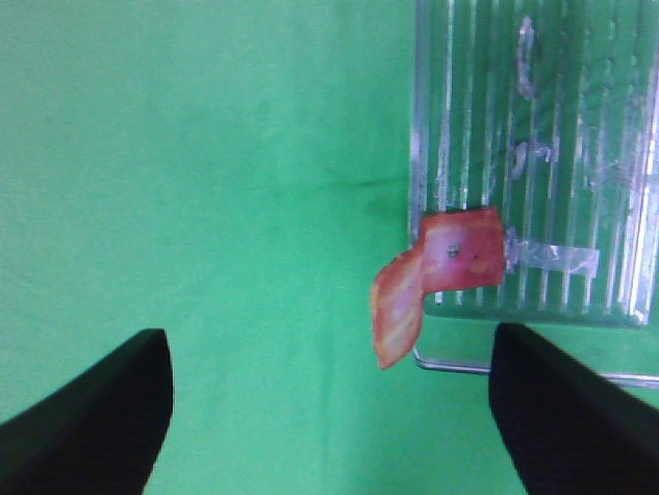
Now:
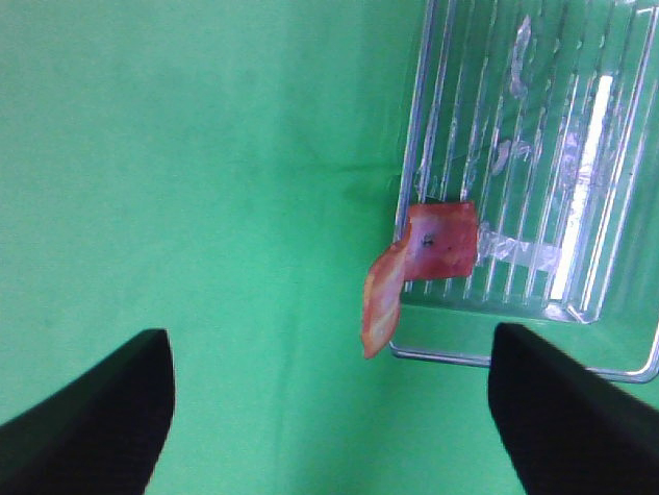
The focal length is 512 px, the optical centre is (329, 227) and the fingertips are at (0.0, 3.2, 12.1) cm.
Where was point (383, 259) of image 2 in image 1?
[388, 269]
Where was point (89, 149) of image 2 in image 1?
[130, 186]
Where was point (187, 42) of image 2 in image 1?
[207, 80]
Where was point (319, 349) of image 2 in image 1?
[356, 364]
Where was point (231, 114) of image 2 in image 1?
[251, 142]
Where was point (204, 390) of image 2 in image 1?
[250, 408]
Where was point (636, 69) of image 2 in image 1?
[653, 57]
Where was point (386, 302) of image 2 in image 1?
[399, 312]
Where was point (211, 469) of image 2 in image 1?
[262, 485]
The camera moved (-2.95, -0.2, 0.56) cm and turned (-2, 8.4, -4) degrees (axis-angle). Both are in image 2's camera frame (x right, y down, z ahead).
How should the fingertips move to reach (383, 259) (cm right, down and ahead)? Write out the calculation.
Match in image 1: (388, 269)
Lens distortion: small
Corrected for the turn = (388, 269) rotated by (2, -8.4, 4) degrees = (310, 252)
Parallax in x = 310 - 383 = -73 px
Pixels from centre = 310 - 329 = -19 px
Depth = (focal length * move right - pixels from centre * move ahead) / parallax = (512 * (-2.95) - (-19) * 0.56) / (-73) = (-1510.4 - (-10.64)) / (-73) = -1499.76 / (-73) = 20.5 cm
Right of the camera = (x - centre x) * depth / focal length = (383 - 329) * 20.5 / 512 = 2.2 cm
Down from the camera = (y - centre y) * depth / focal length = (259 - 227) * 20.5 / 512 = 1.3 cm
From the fingertips = (right, down, depth) - fingertips = (2.2, 1.3, 20.5) - (0.0, 3.2, 12.1) = (2.2, -1.9, 8.4) cm
If I closed now, would that point be between the fingertips? no
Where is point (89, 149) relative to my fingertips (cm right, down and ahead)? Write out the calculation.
Match in image 1: (130, 186)
Lens distortion: small
Corrected for the turn = (130, 186) rotated by (2, -8.4, 4) degrees = (41, 147)
Parallax in x = 41 - 89 = -48 px
Pixels from centre = 41 - 329 = -288 px
Depth = (focal length * move right - pixels from centre * move ahead) / parallax = (512 * (-2.95) - (-288) * 0.56) / (-48) = (-1510.4 - (-161.28)) / (-48) = -1349.12 / (-48) = 28.1 cm
Right of the camera ≈ -13.0 cm
Down from the camera ≈ -4.2 cm
From the fingertips = (right, down, depth) - fingertips = (-13.0, -4.2, 28.1) - (0.0, 3.2, 12.1) = (-13.0, -7.4, 16.0) cm
If I closed now, would that point be between the fingertips? no
